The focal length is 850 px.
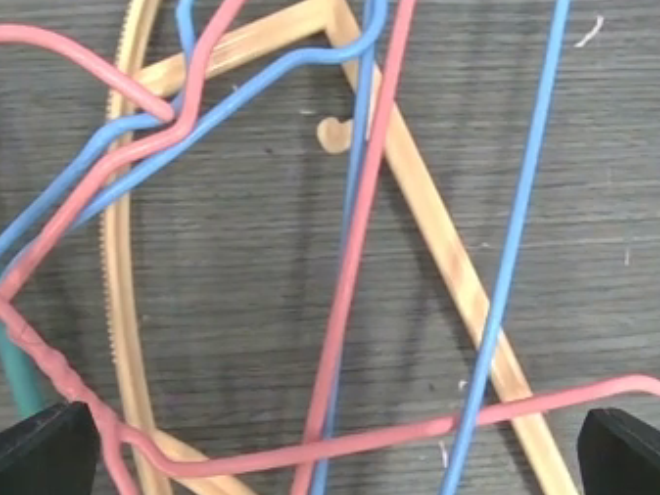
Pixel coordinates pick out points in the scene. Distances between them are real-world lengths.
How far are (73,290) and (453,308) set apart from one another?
0.108 m

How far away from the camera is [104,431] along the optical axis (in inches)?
8.36

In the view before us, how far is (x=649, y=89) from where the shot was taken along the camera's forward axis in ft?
0.823

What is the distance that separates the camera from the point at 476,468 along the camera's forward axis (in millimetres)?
242

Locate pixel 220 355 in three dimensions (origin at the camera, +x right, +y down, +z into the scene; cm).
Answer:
(-3.1, 3.1, 23.9)

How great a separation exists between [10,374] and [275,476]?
0.077 metres

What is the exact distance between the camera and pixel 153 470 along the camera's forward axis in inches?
8.65

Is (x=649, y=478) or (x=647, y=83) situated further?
(x=647, y=83)

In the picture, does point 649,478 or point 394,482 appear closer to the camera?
point 649,478

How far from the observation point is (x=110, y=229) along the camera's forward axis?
22.7 cm

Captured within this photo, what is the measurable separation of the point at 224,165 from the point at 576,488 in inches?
5.43

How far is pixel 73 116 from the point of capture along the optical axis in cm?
23.9

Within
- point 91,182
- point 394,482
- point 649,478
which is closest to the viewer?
point 649,478

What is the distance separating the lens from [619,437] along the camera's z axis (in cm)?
12.7

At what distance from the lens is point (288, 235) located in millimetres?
244

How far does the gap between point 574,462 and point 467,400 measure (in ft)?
0.150

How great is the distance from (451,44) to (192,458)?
0.137 meters

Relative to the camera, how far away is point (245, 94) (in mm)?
224

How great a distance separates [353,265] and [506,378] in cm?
5.5

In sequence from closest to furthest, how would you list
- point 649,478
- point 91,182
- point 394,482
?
point 649,478 < point 91,182 < point 394,482

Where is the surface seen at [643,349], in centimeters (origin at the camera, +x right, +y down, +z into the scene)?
(9.2, 3.0, 24.6)

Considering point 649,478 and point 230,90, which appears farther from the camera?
point 230,90

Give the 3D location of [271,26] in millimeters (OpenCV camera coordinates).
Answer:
(-16, -59, 236)
